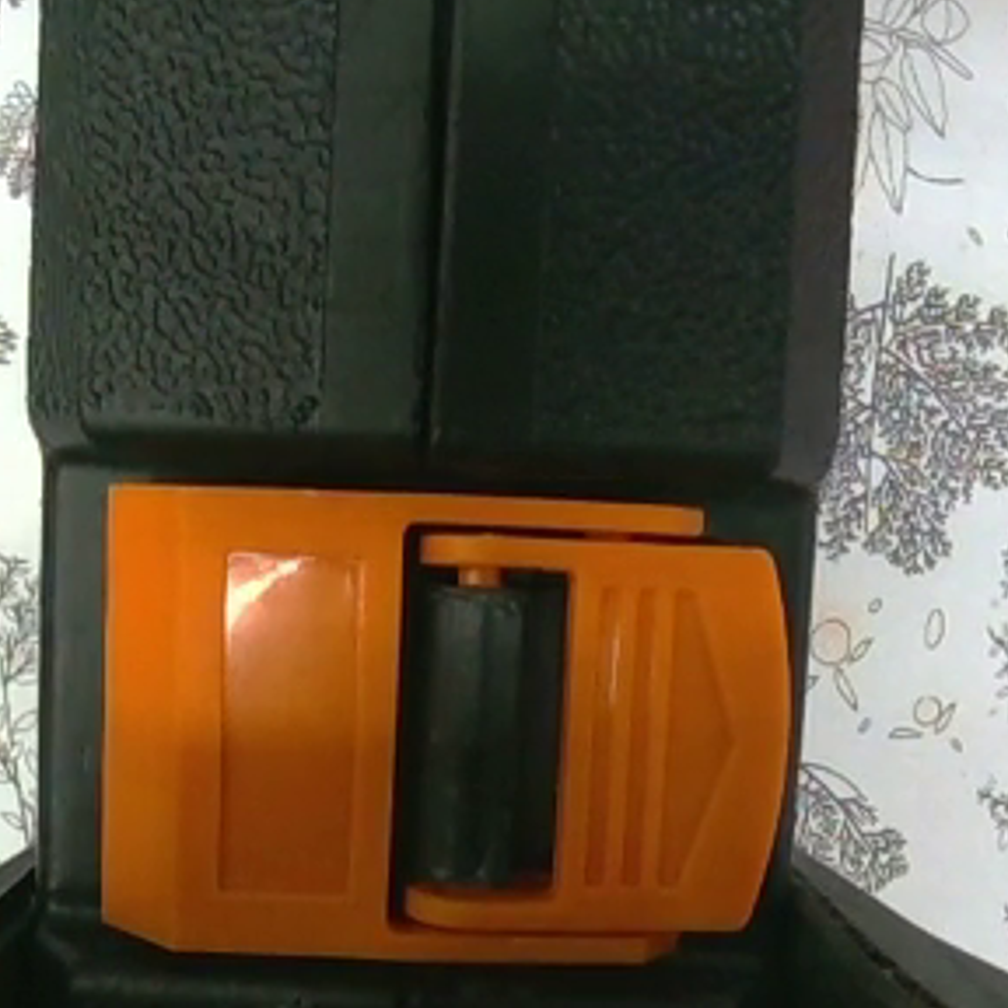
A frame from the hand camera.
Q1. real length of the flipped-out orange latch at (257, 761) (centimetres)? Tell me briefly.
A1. around 5.4 cm

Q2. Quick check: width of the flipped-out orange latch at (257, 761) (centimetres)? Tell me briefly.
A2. About 3.6 cm, judging by the image.

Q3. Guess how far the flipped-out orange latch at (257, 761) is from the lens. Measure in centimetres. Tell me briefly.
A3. 10.7 cm, roughly.

